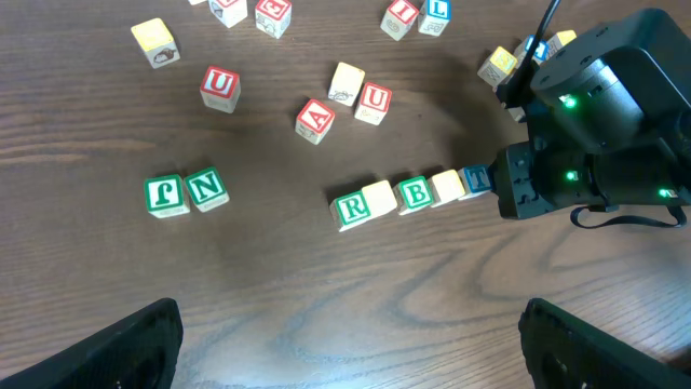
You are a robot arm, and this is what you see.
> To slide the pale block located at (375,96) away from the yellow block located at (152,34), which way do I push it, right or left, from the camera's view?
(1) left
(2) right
2
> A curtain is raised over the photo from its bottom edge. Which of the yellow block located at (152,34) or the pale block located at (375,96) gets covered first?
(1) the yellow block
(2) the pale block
2
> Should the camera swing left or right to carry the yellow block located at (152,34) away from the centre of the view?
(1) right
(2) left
1
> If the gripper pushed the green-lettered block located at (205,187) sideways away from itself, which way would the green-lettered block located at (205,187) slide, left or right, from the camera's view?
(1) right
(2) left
2
